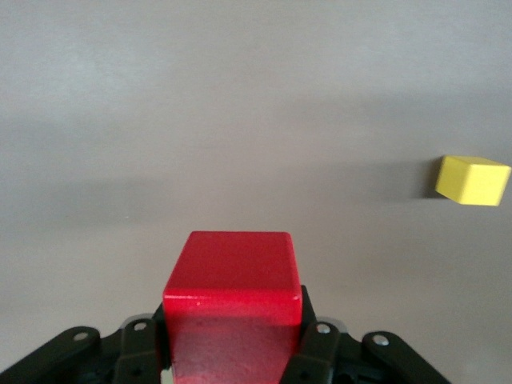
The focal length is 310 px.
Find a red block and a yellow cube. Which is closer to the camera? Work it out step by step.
Red block: pixel (234, 295), depth ~ 11.1 cm
Yellow cube: pixel (470, 180), depth ~ 35.4 cm
Comparison: 11.1 < 35.4
Answer: red block
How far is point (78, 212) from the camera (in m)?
0.406
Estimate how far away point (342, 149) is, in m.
0.392
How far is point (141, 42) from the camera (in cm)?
34.0
